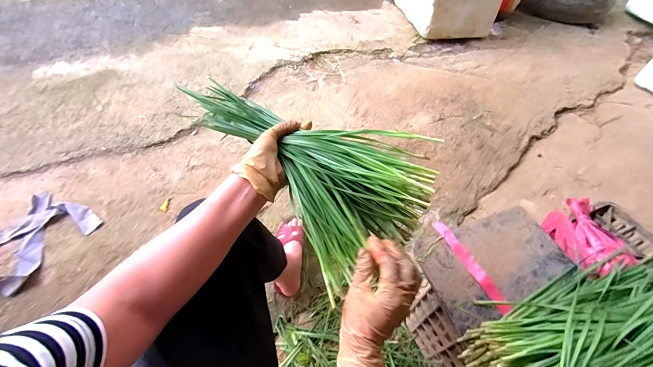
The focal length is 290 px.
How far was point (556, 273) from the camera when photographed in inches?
20.01

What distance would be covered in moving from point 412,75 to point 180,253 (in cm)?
117.9

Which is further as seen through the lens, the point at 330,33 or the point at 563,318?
the point at 330,33

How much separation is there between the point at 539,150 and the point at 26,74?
2.00 meters

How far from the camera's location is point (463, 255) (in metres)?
0.54

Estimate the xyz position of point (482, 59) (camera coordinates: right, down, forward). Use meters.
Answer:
(0.706, -0.559, 1.315)

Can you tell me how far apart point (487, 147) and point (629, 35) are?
1.32 meters

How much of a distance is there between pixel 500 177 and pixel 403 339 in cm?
63.2

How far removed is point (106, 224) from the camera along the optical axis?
80.0 cm

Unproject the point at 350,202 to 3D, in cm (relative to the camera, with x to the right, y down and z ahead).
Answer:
(3.1, 2.5, 38.3)

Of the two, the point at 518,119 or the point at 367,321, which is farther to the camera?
the point at 518,119

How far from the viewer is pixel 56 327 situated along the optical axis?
232 millimetres

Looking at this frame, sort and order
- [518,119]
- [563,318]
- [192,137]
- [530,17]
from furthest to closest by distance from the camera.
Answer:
[530,17] → [518,119] → [192,137] → [563,318]

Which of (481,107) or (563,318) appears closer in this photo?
(563,318)

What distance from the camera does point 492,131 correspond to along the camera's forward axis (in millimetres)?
1065

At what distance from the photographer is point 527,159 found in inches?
41.24

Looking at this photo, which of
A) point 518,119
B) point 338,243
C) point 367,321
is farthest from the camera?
point 518,119

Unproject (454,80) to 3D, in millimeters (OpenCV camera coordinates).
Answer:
(534, -431, 1213)

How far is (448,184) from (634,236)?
0.43m

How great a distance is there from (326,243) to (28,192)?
3.197ft

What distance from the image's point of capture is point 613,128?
1.13 meters

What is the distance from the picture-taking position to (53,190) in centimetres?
85.0

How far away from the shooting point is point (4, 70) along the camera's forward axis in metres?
1.16
